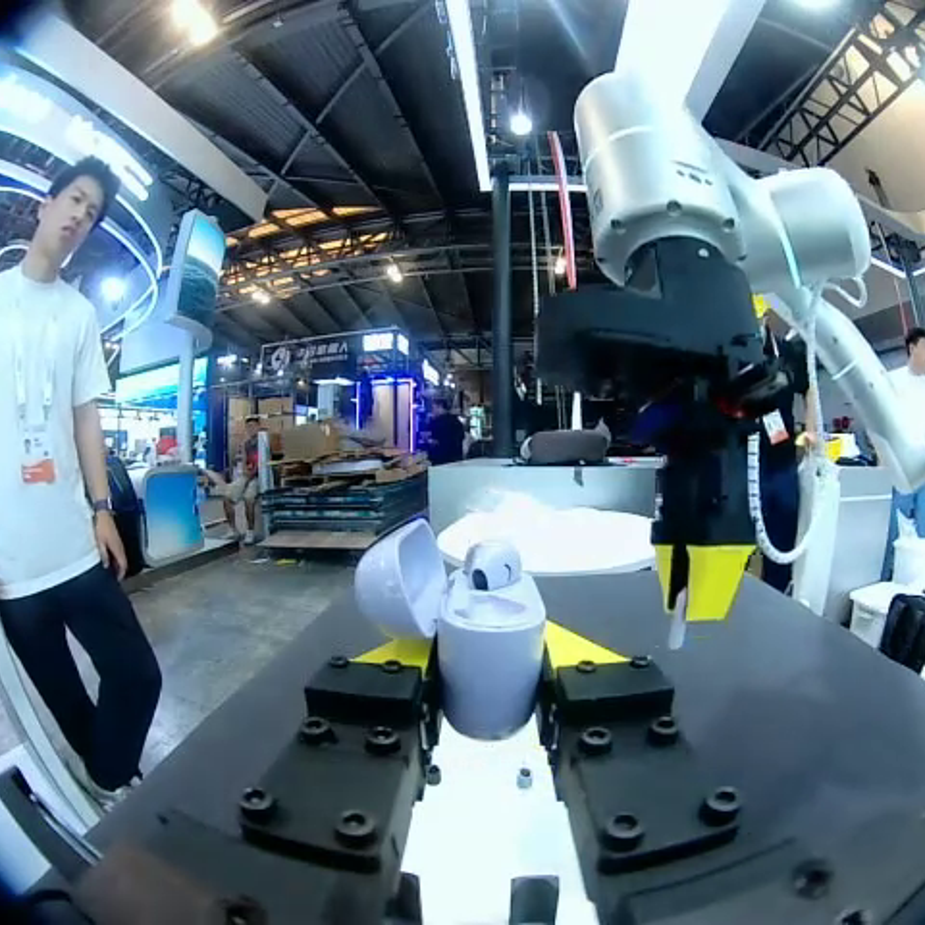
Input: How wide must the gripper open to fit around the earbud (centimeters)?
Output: 1.4
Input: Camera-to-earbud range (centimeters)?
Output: 9.8
